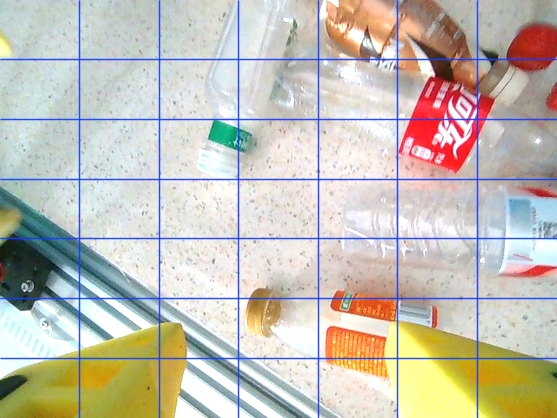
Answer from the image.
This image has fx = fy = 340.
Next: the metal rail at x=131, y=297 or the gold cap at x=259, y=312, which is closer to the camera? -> The gold cap.
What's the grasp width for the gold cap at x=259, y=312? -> Around 2.9 cm.
